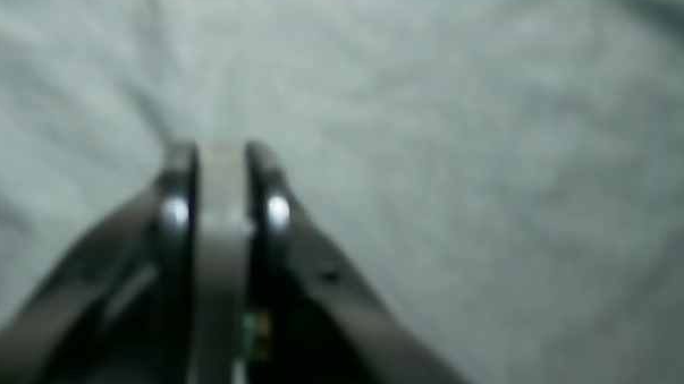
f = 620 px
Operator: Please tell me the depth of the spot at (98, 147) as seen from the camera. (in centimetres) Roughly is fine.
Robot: It's roughly 20 cm from the lens.
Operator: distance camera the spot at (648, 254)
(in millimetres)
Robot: Roughly 272 mm from the viewpoint.
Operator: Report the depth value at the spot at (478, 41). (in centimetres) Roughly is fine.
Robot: It's 28 cm away.
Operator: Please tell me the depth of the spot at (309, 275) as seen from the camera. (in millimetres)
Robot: Roughly 86 mm from the viewpoint.
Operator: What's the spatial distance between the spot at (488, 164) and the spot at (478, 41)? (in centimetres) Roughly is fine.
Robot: The distance is about 6 cm.
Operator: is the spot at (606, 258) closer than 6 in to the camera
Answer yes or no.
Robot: no
